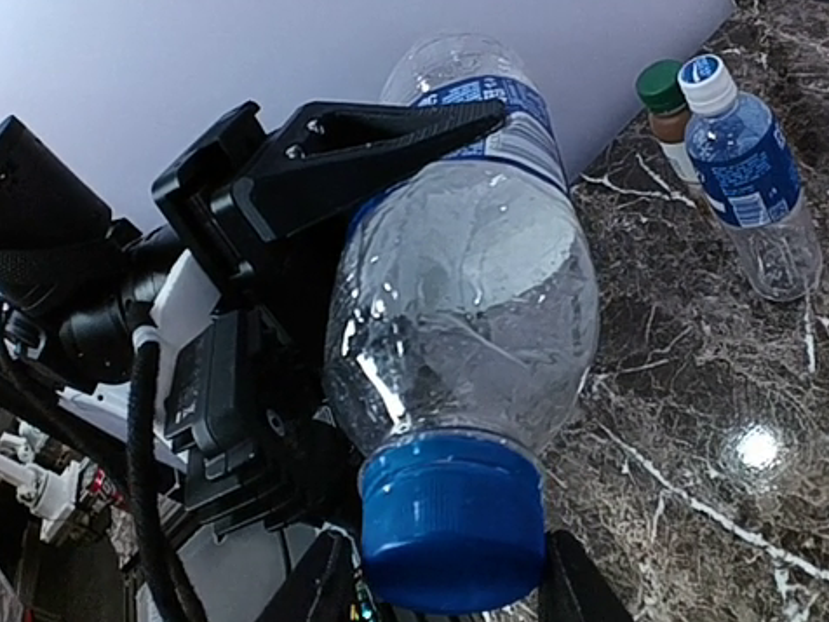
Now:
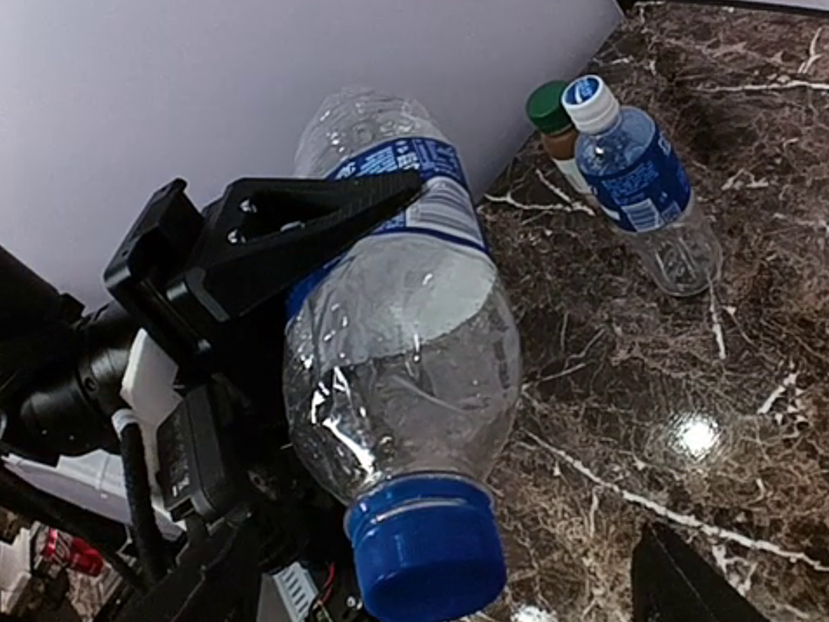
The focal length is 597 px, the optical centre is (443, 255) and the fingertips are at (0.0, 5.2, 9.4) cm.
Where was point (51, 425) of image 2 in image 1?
[88, 349]
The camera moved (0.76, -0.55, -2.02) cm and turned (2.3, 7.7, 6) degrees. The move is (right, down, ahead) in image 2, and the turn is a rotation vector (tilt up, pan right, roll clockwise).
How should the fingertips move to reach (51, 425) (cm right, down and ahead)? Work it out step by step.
Same point in image 1: (88, 349)
Lens distortion: too large to triangulate
Depth ≈ 21.3 cm
Right of the camera ≈ -17.0 cm
Down from the camera ≈ 7.4 cm
From the fingertips = (right, down, depth) - fingertips = (-17.0, 7.4, 21.3) - (0.0, 5.2, 9.4) = (-17.0, 2.2, 11.9) cm
Between the fingers? no
